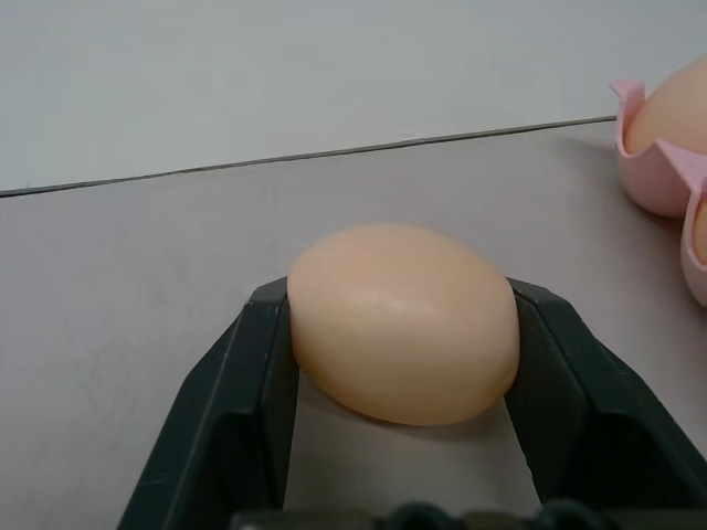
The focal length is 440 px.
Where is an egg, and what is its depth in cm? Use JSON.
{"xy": [403, 319], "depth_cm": 7.5}
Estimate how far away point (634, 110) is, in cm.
13.9
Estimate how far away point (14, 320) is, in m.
0.10
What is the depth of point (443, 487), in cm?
8.2
